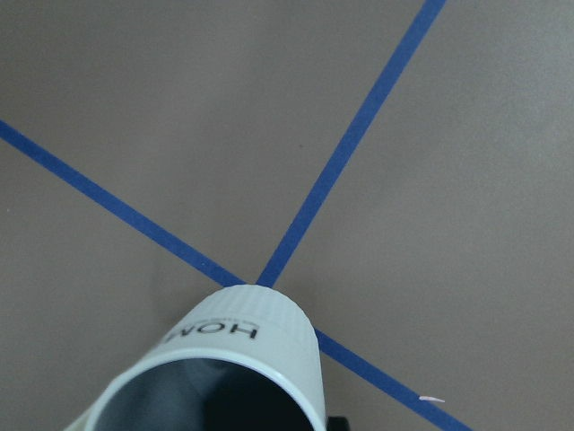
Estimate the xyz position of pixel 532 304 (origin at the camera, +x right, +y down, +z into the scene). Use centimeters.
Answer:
(14.0, 5.2, 23.7)

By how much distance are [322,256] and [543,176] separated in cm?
13.3

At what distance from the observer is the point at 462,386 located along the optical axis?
243 millimetres

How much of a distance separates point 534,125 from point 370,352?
16.0 cm

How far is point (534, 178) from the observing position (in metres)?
0.234

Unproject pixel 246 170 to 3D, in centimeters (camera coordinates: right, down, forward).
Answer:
(-2.5, -2.7, 25.1)

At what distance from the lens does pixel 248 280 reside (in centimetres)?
25.4

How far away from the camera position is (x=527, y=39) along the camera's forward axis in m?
0.231

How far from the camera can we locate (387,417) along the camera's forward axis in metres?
0.248

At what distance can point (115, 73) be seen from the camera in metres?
0.258

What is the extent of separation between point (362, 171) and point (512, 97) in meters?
0.092

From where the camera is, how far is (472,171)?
0.778 feet

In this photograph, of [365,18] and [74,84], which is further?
[74,84]

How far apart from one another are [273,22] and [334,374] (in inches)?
8.41

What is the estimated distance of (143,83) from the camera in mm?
256

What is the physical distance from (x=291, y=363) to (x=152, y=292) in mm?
154

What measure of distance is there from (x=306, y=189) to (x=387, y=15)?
0.363ft

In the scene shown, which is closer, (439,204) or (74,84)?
(439,204)

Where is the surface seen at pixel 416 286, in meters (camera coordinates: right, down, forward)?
(0.075, 0.043, 0.243)

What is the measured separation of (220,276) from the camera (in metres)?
0.255
